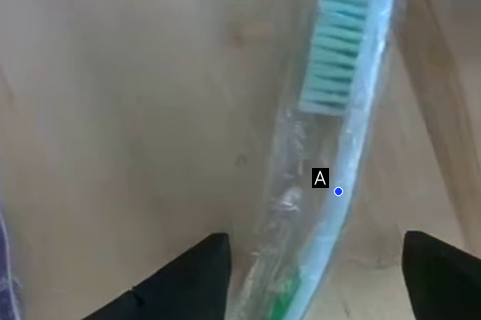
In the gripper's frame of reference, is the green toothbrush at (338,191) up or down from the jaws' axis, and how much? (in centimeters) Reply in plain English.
You need 1.8 cm up.

